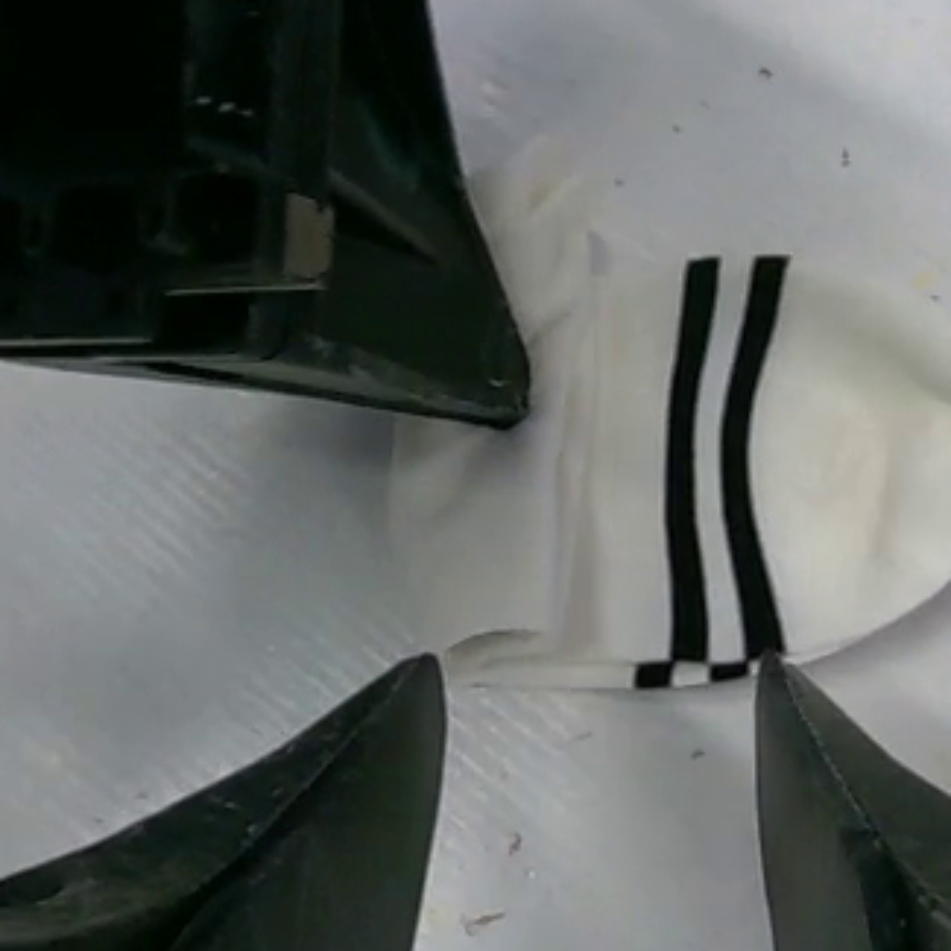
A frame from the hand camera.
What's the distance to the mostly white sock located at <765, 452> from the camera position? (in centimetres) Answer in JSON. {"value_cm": 22.0}
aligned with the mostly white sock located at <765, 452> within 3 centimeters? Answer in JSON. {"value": false}
